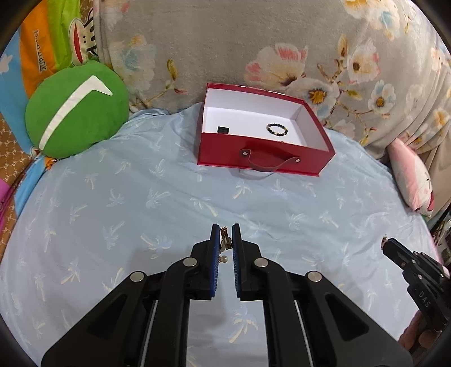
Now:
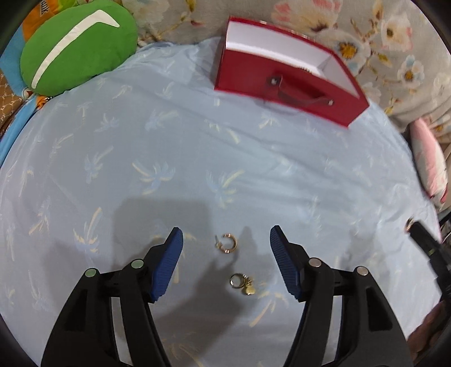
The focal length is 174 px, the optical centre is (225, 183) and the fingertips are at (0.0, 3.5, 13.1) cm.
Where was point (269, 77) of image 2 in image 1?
[241, 151]
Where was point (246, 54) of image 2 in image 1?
[220, 134]
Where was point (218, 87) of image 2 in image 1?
[200, 161]
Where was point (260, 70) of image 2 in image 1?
[233, 145]
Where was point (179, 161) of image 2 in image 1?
[174, 234]
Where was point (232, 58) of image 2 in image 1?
[208, 139]
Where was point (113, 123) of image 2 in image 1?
[120, 200]
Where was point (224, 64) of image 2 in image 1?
[203, 143]
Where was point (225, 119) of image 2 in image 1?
[206, 194]
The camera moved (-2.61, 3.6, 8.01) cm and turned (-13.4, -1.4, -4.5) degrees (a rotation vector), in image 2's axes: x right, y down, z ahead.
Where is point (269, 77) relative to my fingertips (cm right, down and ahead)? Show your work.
In image 1: (241, 151)
Lens distortion: too large to triangulate
Estimated depth: about 25.5 cm
Right of the camera: about 7.7 cm
Down from the camera: about -18.4 cm
From the fingertips = (right, down, depth) - fingertips = (7.7, -18.4, 25.5) - (0.0, 3.5, 13.1) = (7.7, -21.9, 12.4) cm
Between the fingers? no
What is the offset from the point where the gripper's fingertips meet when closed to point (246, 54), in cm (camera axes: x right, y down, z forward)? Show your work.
In image 1: (220, 134)
Lens distortion: too large to triangulate
Estimated depth: about 21.7 cm
Right of the camera: about 3.4 cm
Down from the camera: about -20.3 cm
From the fingertips = (right, down, depth) - fingertips = (3.4, -20.3, 21.7) - (0.0, 3.5, 13.1) = (3.4, -23.8, 8.6) cm
Between the fingers? no
